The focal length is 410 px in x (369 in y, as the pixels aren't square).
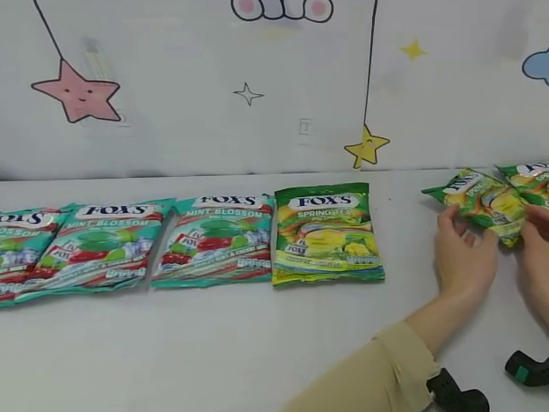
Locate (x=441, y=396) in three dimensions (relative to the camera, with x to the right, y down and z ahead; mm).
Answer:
(153, 195, 372)

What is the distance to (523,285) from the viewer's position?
0.449 m

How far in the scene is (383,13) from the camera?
458 mm

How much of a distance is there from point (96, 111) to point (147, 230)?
19.0 cm

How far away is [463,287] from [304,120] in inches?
13.02

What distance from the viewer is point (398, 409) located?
14.16 inches

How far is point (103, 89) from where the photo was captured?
568 millimetres

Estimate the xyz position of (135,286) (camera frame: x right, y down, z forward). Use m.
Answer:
(-0.152, 0.100, 0.516)

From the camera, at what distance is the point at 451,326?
404mm

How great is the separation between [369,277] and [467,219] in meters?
0.169

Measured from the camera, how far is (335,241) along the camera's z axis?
0.521m

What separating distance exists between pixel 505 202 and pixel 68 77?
1.966 feet

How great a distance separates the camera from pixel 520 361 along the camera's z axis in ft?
1.275

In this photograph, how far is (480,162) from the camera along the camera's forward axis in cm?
62.6

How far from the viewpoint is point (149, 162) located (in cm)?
66.4

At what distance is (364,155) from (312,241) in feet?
0.641

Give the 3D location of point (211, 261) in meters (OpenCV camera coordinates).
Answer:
(-0.071, 0.072, 0.519)
